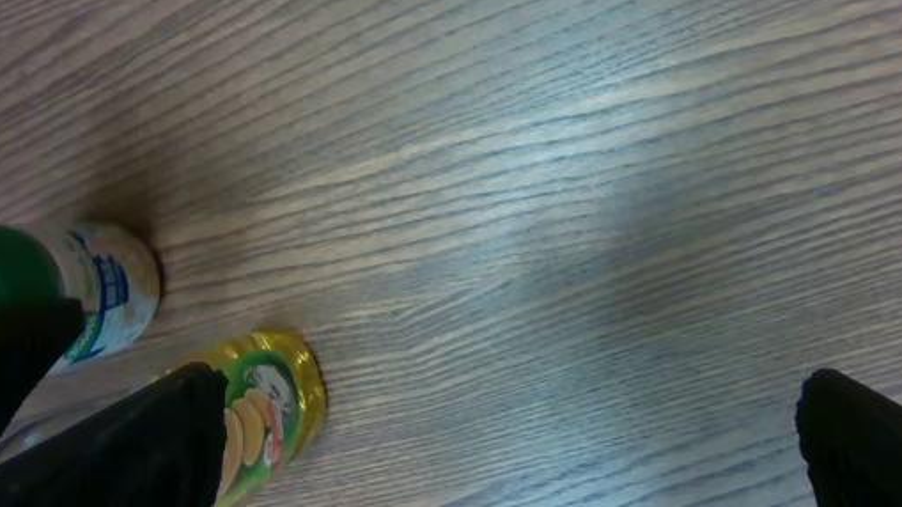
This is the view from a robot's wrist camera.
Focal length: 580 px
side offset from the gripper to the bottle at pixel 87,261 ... 18.9 centimetres to the left
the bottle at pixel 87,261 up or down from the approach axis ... down
